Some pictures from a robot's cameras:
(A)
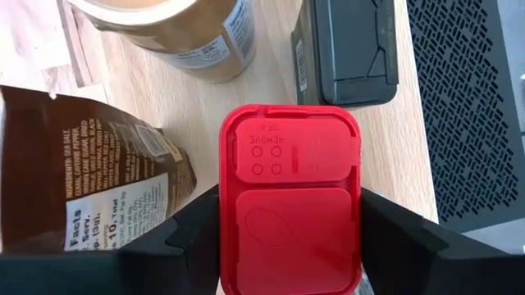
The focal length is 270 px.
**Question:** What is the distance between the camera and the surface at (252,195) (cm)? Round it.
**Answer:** 8

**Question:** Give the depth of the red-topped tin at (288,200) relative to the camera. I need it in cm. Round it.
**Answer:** 8

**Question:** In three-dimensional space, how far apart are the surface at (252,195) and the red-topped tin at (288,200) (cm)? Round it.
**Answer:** 1

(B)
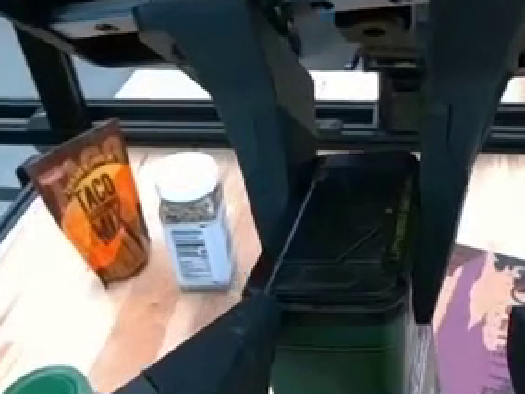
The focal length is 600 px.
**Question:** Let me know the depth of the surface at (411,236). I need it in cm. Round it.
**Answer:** 12

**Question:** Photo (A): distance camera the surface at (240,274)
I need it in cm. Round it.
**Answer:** 8

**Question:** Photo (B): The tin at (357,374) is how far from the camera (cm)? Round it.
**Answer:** 11

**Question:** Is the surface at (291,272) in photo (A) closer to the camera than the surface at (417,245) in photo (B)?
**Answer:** Yes.

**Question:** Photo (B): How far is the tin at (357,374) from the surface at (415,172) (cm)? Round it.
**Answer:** 5

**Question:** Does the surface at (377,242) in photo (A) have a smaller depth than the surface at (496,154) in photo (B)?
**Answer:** Yes.

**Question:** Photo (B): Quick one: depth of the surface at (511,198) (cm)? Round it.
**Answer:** 54

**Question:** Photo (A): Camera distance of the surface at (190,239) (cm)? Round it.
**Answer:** 6

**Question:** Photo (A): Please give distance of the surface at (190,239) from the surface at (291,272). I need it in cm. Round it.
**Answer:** 4

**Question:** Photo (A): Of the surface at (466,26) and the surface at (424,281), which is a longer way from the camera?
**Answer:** surface at (466,26)

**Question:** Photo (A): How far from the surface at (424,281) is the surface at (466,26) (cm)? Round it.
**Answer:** 60

